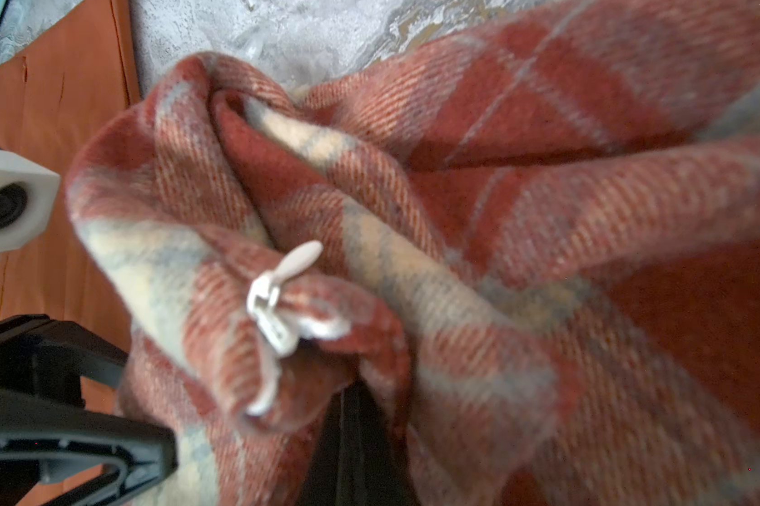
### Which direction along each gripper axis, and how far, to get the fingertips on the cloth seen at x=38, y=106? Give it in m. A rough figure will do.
Left by 0.28 meters, up by 0.06 meters, forward by 0.22 meters.

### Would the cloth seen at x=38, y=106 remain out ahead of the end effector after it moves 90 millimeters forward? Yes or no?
Yes.

